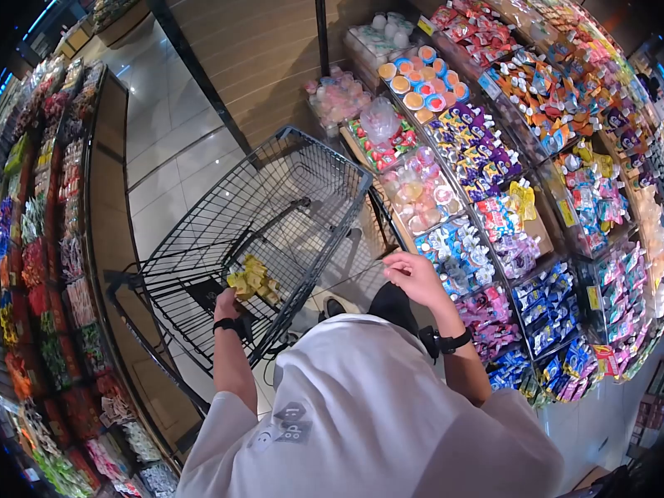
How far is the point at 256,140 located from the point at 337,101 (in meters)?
0.53

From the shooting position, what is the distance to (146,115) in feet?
5.30

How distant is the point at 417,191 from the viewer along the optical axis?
2.876ft

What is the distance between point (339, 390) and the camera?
0.30 meters

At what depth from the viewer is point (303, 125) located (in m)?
1.38

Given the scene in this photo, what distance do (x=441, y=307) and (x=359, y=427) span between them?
11.04 inches

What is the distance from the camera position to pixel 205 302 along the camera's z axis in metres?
0.80

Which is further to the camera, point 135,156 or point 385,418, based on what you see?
point 135,156

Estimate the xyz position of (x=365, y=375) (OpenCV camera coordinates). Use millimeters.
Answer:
(46, 178, 325)

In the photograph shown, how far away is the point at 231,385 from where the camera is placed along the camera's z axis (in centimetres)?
40.7

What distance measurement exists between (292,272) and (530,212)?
982 mm

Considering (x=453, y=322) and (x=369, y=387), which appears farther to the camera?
(x=453, y=322)

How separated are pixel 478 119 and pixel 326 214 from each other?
3.272ft

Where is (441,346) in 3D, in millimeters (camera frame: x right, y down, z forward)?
(215, 193, 445)

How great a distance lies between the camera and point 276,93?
1029 mm

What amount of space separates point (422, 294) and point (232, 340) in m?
0.43

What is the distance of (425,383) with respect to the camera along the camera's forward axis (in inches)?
11.65

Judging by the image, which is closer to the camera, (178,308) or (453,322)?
(453,322)

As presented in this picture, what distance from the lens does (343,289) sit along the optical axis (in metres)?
1.47

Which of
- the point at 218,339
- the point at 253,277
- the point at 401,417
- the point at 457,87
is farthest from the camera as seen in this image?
the point at 253,277

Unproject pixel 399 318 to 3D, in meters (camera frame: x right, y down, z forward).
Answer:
(0.191, 0.196, 0.685)

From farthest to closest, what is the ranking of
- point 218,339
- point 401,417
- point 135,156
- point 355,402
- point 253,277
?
point 135,156 > point 253,277 > point 218,339 > point 355,402 > point 401,417

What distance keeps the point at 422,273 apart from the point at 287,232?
804mm
